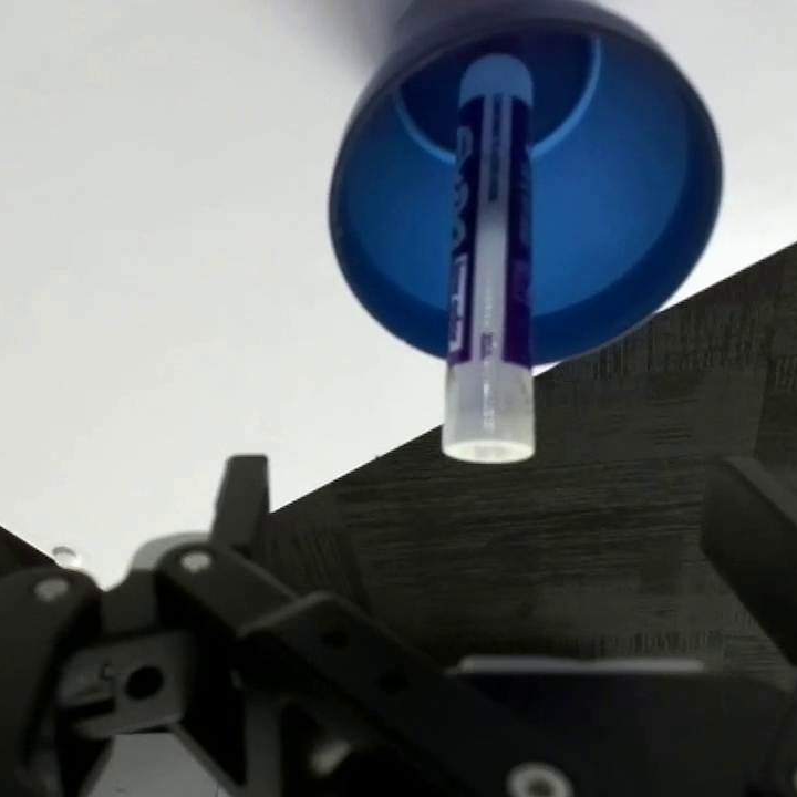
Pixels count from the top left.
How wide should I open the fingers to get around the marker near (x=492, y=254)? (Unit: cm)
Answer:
Looks like 1.7cm.
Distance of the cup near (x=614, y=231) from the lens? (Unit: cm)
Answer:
Its depth is about 18.6cm.
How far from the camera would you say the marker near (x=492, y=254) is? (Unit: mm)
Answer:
It's 173mm away.
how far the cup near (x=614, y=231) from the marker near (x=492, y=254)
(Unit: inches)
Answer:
Somewhere around 1.4in.
